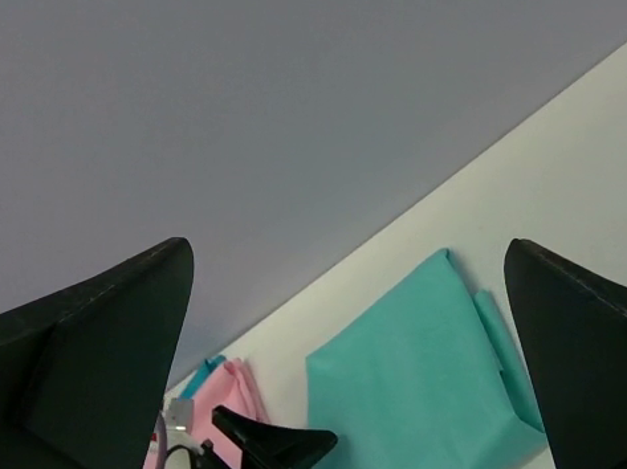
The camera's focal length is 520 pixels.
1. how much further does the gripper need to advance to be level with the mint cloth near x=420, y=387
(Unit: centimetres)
Ignoring sideways offset, the mint cloth near x=420, y=387 is ahead of the fingertips along the tool axis by 9.2 cm.
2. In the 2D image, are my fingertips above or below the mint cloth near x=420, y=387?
The fingertips appear above the mint cloth near x=420, y=387 in the 2D image.
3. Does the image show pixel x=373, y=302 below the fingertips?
Yes.
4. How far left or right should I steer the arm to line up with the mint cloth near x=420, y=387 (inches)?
The left/right gap between the gripper fingers and the mint cloth near x=420, y=387 measures 2.9 in to the right.
